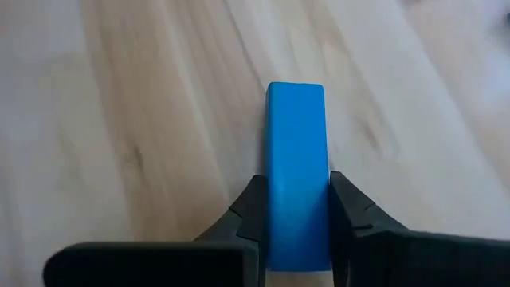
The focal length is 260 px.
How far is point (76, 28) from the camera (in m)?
0.133
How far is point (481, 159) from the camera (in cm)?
13.3
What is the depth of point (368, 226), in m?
0.065
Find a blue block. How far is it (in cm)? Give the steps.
Pixel: (296, 146)
Edge pixels: (294, 84), (299, 271)
Apparent span = √((299 − 294)² + (271 − 84)²) = 187 px
Physical span ≈ 7.4 cm
Depth = focal length × physical span ÷ apparent span = 260 × 7.4 ÷ 187 = 10.3 cm
